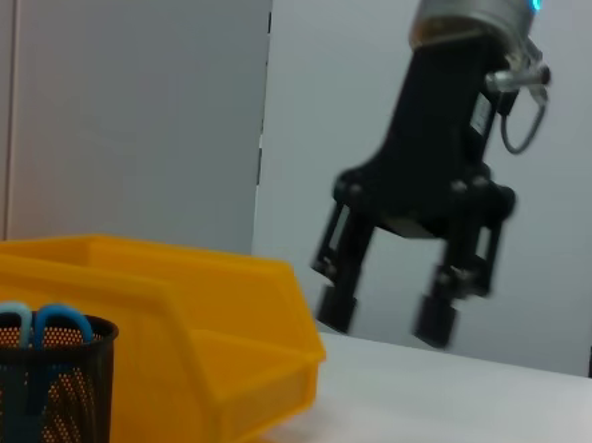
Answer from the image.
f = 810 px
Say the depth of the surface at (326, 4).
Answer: Roughly 37.8 inches.
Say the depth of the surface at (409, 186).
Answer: Roughly 15.0 inches.
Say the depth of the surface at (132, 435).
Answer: Roughly 18.9 inches.
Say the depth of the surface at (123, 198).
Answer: Roughly 29.0 inches.
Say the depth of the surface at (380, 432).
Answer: Roughly 23.5 inches.
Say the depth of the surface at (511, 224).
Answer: Roughly 37.0 inches.
